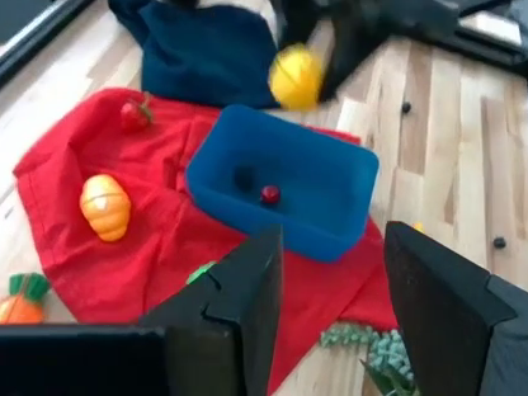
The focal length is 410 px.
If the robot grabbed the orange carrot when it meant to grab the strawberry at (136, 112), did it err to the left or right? left
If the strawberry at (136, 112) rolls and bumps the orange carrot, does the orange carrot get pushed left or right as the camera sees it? left
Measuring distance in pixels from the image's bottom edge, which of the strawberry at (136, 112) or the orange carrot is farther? the strawberry
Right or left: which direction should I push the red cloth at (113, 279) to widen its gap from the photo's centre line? left
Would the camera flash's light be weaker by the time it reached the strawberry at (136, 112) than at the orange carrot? yes
